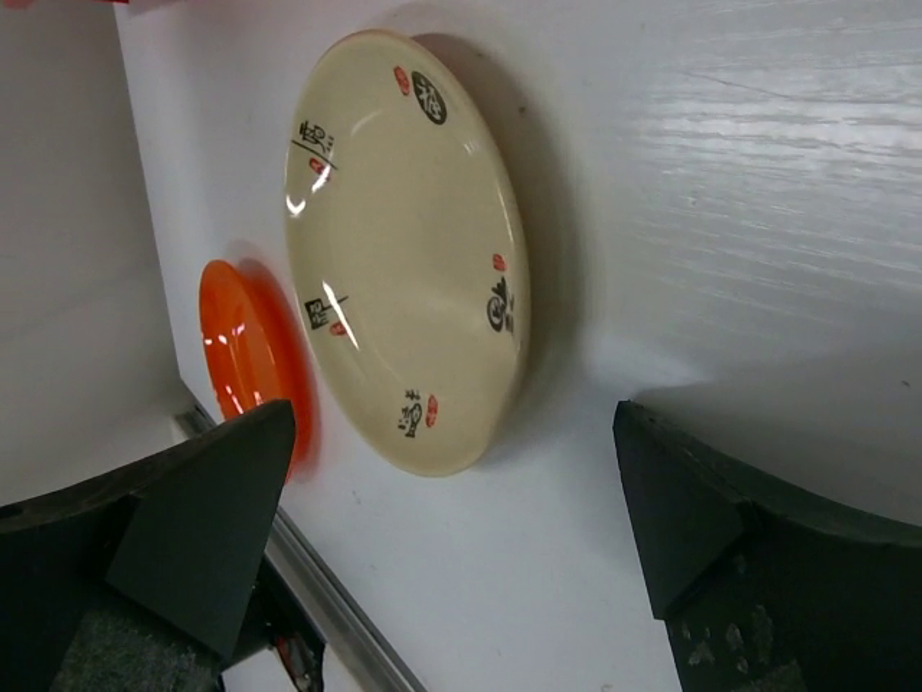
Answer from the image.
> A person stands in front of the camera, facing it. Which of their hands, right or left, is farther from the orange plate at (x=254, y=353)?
Left.
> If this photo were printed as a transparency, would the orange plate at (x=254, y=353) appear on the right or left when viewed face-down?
Right.
